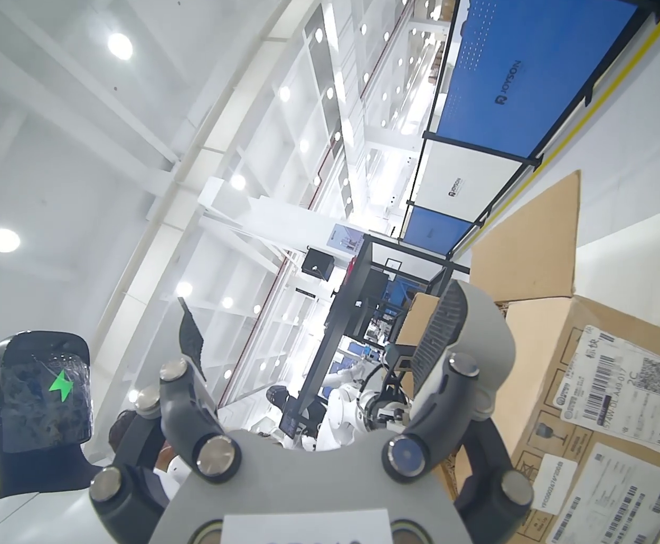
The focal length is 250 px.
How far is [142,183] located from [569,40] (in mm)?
4952

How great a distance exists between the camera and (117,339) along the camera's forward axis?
11.347ft

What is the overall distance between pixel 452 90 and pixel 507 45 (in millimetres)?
526

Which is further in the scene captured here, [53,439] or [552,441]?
[53,439]

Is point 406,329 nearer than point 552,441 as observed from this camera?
No

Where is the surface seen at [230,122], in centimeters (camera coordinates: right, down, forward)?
(-152.5, -225.4, 378.3)

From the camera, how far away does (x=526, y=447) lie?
0.201 meters

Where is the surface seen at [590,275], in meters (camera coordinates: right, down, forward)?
(0.455, 0.008, 0.429)

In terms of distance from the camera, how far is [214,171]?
3748 mm

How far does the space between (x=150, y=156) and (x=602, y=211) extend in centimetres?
500.8

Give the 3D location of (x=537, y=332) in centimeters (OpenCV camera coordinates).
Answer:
(20.3, 6.1, 24.7)

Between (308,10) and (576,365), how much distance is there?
564.3 cm

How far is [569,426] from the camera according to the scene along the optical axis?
7.68 inches

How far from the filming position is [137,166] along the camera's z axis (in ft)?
11.742

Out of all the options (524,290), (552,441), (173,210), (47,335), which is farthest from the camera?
(173,210)

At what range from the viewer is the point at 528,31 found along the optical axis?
154.3 cm

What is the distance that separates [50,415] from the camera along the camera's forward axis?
0.366 metres

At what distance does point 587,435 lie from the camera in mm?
190

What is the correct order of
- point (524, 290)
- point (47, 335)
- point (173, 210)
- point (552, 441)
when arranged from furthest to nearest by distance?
1. point (173, 210)
2. point (47, 335)
3. point (524, 290)
4. point (552, 441)

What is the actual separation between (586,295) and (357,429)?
458 millimetres

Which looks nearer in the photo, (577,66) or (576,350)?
(576,350)

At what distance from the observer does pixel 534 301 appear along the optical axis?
27.6 cm

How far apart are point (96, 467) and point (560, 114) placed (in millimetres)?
3161
